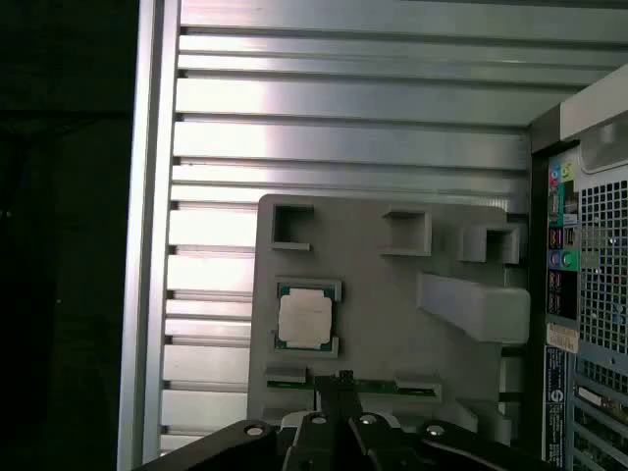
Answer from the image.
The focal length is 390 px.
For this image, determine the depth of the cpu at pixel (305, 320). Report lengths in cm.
32.3 cm.
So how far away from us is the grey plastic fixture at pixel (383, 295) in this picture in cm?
33.7 cm.
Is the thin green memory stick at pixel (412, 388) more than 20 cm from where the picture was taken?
Yes.
